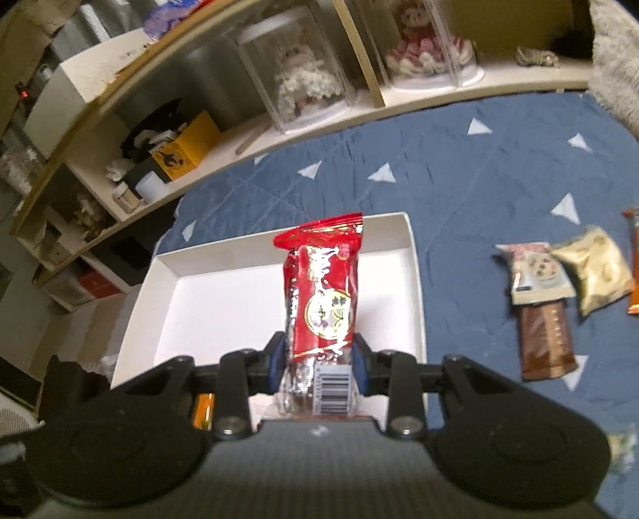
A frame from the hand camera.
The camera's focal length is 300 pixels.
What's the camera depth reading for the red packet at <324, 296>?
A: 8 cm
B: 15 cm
B
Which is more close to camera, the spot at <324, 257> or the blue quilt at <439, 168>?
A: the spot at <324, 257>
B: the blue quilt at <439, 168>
A
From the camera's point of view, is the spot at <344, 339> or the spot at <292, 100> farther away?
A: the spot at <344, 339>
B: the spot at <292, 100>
B
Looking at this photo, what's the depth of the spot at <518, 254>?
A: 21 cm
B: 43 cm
A
